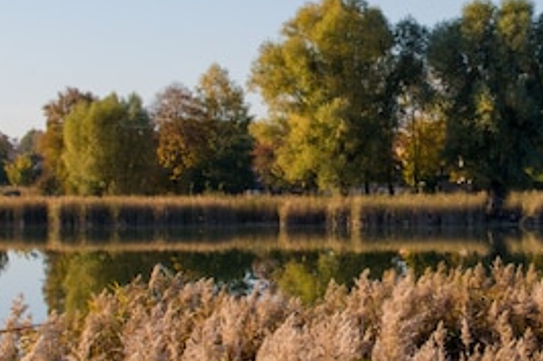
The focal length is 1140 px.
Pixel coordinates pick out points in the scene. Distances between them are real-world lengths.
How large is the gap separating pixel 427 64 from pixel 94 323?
41987mm

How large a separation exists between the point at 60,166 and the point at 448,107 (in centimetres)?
2149

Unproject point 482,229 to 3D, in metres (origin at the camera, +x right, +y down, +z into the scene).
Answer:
(6.77, 1.58, 36.12)

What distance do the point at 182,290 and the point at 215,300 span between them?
0.38 m

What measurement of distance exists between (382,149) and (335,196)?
6.06m

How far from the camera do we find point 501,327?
25.0 feet

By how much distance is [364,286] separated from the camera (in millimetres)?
8819

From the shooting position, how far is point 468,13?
156ft

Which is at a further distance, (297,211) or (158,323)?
(297,211)

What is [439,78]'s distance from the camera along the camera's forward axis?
4775 cm

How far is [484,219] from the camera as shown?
40.0 meters

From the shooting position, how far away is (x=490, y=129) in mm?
45508

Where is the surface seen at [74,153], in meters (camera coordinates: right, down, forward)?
(-8.79, -1.21, 52.47)

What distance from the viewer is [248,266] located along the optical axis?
72.2 feet

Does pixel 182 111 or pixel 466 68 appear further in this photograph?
pixel 182 111

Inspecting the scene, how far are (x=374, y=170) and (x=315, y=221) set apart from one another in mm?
9641

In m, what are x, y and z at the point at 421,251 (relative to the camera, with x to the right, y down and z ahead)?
(3.37, 1.61, 25.44)

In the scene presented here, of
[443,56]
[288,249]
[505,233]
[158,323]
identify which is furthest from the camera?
[443,56]

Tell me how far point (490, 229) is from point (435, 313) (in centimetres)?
2829

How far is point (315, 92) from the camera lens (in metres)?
46.6

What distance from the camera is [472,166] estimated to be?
153 feet

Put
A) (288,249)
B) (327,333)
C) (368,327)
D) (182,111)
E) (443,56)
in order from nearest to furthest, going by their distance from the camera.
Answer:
(327,333) < (368,327) < (288,249) < (443,56) < (182,111)
